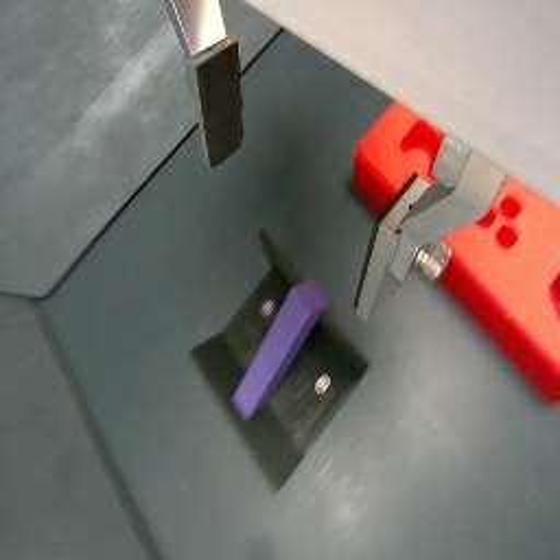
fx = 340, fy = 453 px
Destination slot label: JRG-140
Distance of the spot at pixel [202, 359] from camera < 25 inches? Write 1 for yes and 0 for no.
1
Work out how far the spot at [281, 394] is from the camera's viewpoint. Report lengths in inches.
12.6 inches from the camera.
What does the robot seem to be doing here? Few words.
Picking or placing a purple block
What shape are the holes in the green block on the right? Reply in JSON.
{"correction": "the block on the right is red, not green", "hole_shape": "some are round, others are larger cutouts"}
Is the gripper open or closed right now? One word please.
Open
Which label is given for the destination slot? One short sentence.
The destination slot label is JRG-140.
